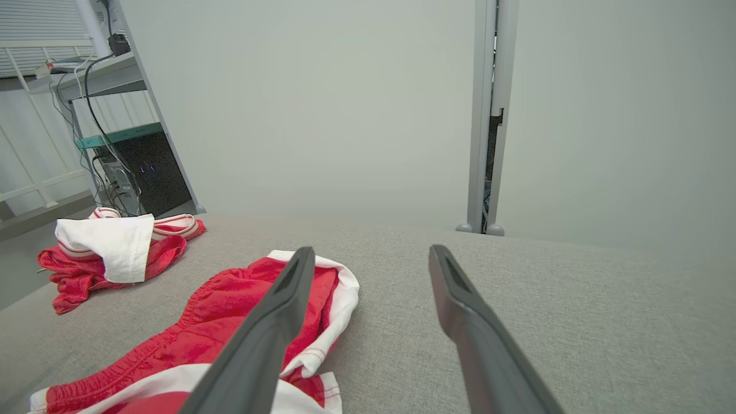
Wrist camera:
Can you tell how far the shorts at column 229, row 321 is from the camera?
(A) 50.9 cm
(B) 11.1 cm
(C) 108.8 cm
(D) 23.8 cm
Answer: D
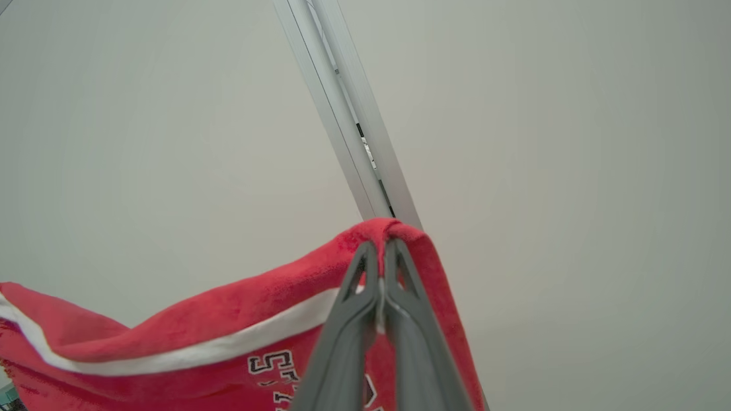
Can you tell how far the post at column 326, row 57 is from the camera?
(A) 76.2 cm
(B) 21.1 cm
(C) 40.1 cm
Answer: C
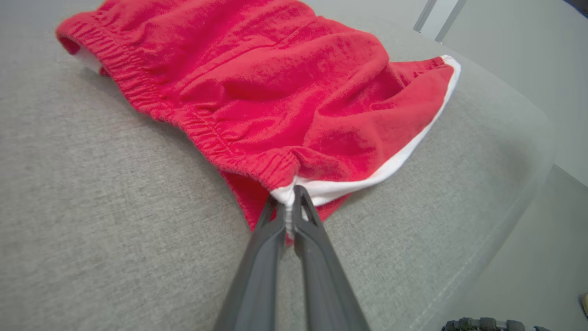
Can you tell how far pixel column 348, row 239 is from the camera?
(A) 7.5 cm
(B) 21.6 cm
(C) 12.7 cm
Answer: C
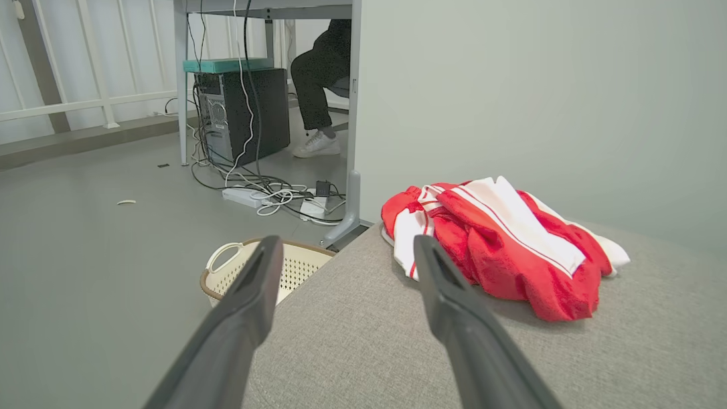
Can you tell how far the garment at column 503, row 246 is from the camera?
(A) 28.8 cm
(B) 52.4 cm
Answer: A
